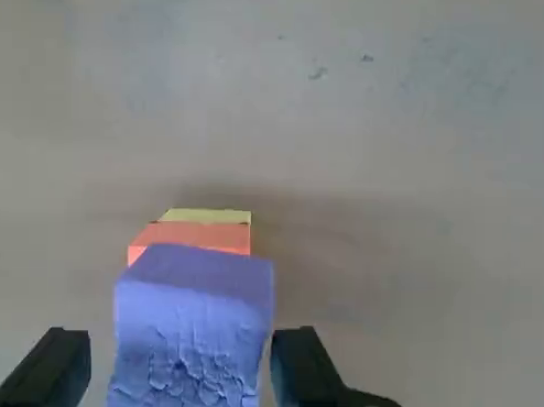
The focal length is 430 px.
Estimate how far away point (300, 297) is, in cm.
33.1
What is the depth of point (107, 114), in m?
0.323
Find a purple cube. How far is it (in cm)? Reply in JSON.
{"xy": [193, 307], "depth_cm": 14.5}
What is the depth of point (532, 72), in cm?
28.9
